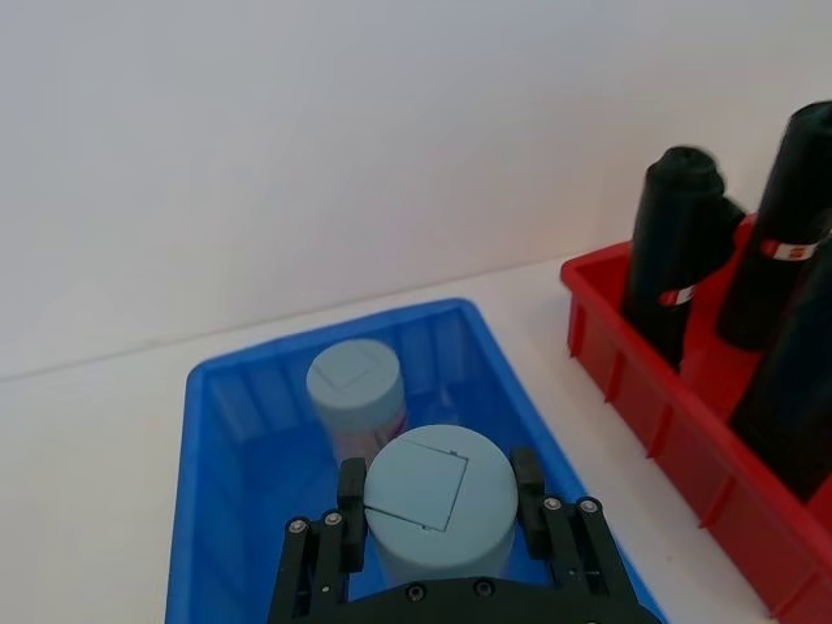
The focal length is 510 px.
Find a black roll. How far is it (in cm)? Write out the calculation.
Pixel: (685, 221)
Edges: (631, 245), (720, 265)
Apparent size = √((720 − 631)² + (265 − 245)²) = 91 px
Real size ≈ 4.6 cm
Depth = focal length × real size / apparent size = 510 × 4.6 / 91 = 25.8 cm
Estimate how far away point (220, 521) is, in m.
0.243
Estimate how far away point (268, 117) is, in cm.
33.3
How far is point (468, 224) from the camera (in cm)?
42.5
